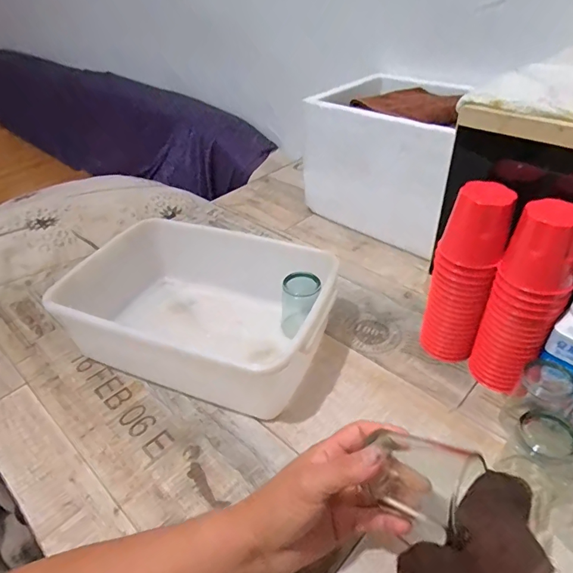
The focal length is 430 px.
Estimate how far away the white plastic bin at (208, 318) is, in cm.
52.8
